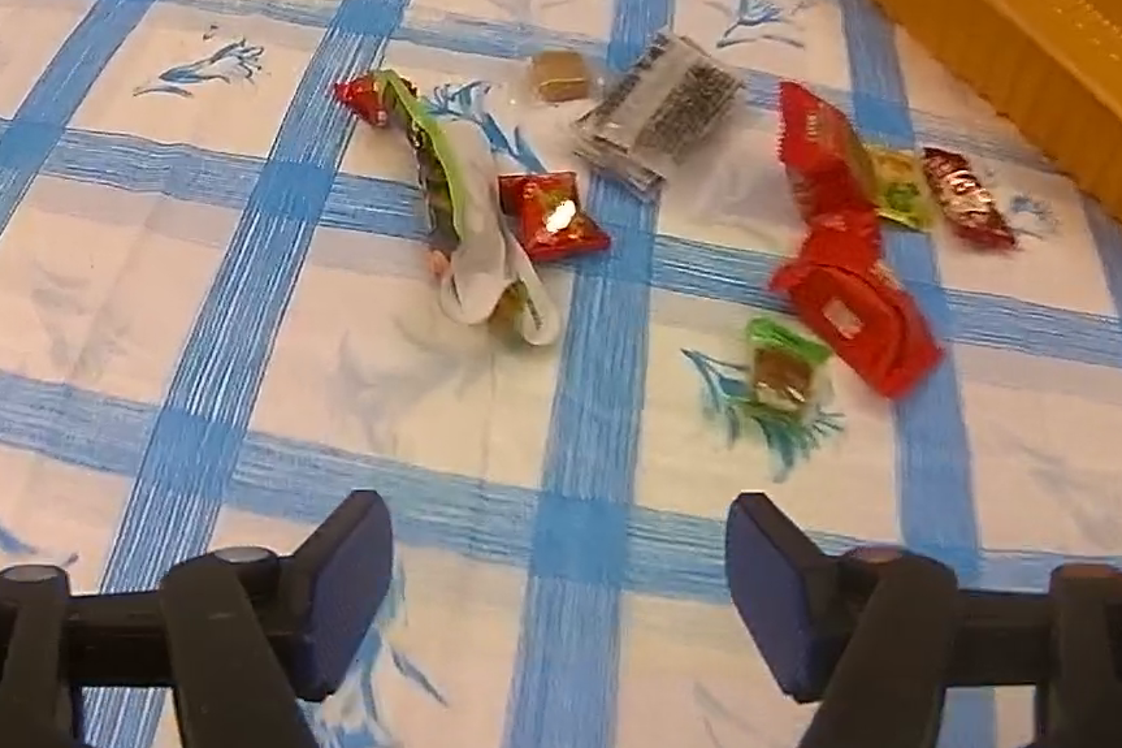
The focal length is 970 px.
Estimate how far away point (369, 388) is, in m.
0.30
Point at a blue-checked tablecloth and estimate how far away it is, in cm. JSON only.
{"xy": [194, 285], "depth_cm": 31.2}
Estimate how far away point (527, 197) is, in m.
0.34
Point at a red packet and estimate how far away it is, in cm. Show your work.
Position in the image: (850, 305)
Edge pixels: (780, 134), (888, 399)
Size in the image = √((888 − 780)² + (399 − 134)²) = 286 px
Physical size ≈ 10.0 cm
Depth = focal length × physical size / size in the image = 970 × 10.0 / 286 = 33.9 cm
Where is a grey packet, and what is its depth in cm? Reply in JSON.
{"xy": [667, 107], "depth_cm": 37.1}
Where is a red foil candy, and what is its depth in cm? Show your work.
Position in the image: (551, 217)
Edge pixels: (527, 174), (572, 258)
Size in the image = √((572 − 527)² + (258 − 174)²) = 95 px
Physical size ≈ 3.4 cm
Depth = focal length × physical size / size in the image = 970 × 3.4 / 95 = 34.7 cm
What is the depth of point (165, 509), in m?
0.26
